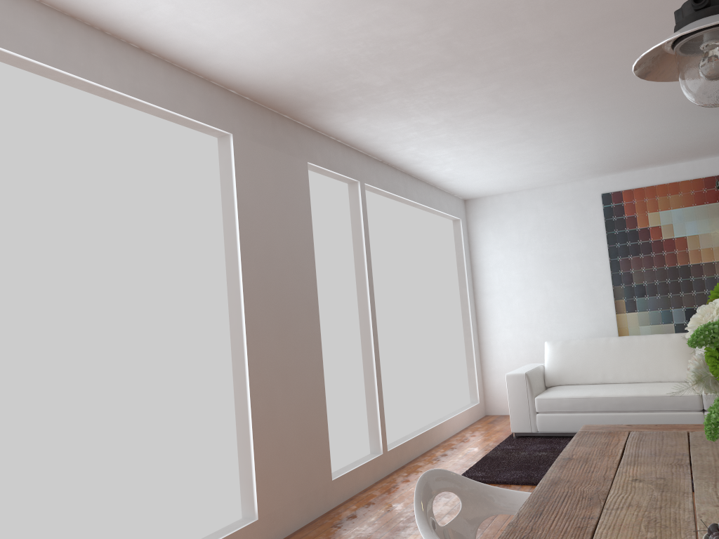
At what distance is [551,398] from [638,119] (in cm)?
241

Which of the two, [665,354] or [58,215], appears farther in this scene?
[58,215]

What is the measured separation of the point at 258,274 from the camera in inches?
139

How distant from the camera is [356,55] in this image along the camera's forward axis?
3.18 metres

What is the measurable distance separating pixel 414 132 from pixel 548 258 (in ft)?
9.85

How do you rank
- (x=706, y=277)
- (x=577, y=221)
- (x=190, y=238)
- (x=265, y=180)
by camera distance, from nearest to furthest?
(x=265, y=180), (x=706, y=277), (x=577, y=221), (x=190, y=238)

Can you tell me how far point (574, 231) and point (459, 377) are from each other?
273 centimetres

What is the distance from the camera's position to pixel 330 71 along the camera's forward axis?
3.35 metres

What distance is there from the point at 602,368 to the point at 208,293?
5.03m

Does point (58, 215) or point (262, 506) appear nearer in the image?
point (262, 506)

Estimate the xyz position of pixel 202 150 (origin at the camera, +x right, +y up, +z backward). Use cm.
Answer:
(-208, 158, -825)

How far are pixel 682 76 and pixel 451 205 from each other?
17.5ft

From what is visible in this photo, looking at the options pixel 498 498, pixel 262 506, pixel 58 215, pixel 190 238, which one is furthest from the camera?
pixel 190 238

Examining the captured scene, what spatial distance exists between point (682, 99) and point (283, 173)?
110 inches

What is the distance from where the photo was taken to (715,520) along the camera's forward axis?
1124 millimetres

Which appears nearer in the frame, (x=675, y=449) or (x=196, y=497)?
(x=675, y=449)

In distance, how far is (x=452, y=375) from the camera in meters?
8.50

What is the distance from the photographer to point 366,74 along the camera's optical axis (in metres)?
3.42

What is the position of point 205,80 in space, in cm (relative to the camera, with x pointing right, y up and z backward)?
(-82, 101, -331)

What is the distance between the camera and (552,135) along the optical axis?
4.92 m

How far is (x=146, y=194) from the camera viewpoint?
315 inches

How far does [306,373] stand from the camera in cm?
386

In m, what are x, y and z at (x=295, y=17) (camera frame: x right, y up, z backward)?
(-0.28, 1.11, -2.74)
